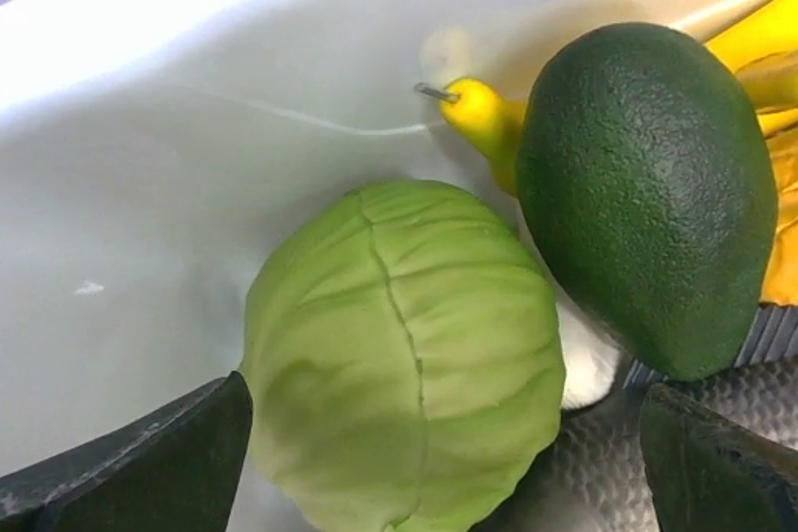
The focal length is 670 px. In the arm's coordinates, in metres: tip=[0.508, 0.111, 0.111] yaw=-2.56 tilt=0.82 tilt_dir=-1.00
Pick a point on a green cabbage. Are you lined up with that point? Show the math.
Green cabbage: at (405, 371)
Where the gripper would land if lowered vertically: (440, 399)
Error right in the image ≈ -0.008 m
Error up in the image ≈ 0.008 m
Image right, in the arm's axes = (cos(yaw), sin(yaw)) = (cos(-2.56), sin(-2.56)) = (-0.836, -0.549)
Image up, in the arm's axes = (-sin(yaw), cos(yaw)) = (0.549, -0.836)
Move = error right × image right + error up × image up = -0.008 × (-0.836, -0.549) + 0.008 × (0.549, -0.836) = (0.011, -0.002) m
Target = tip + move = (0.508, 0.111) + (0.011, -0.002) = (0.519, 0.109) m
Distance to move = √(0.011² + (-0.002)²) = 0.011 m
Lined up (within 0.02 m)? 0.011 < 0.02, so yes
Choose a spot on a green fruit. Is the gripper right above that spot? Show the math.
Green fruit: at (646, 185)
Where the gripper would land if lowered vertically: (440, 399)
Error right in the image ≈ 0.045 m
Error up in the image ≈ 0.048 m
Image right, in the arm's axes = (cos(yaw), sin(yaw)) = (cos(-2.56), sin(-2.56)) = (-0.836, -0.549)
Image up, in the arm's axes = (-sin(yaw), cos(yaw)) = (0.549, -0.836)
Move = error right × image right + error up × image up = 0.045 × (-0.836, -0.549) + 0.048 × (0.549, -0.836) = (-0.011, -0.065) m
Target = tip + move = (0.508, 0.111) + (-0.011, -0.065) = (0.497, 0.046) m
Distance to move = √((-0.011)² + (-0.065)²) = 0.066 m
Lined up (within 0.02 m)? 0.066 ≥ 0.02, so no
